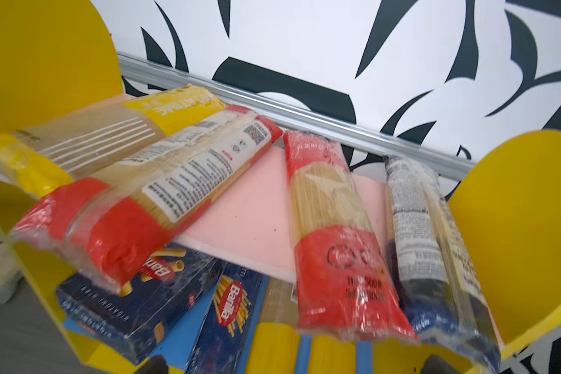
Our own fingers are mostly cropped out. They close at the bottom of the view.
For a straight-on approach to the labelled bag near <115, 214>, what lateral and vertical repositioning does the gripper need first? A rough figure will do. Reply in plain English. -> 120 millimeters to the left and 11 millimeters up in the gripper's own frame.
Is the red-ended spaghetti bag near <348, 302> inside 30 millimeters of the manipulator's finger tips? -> no
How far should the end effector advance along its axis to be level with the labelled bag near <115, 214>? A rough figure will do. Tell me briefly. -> 97 millimeters along the approach axis.
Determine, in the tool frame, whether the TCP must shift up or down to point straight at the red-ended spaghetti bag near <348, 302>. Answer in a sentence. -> In the gripper's own frame, the vertical direction toward the red-ended spaghetti bag near <348, 302> is down.
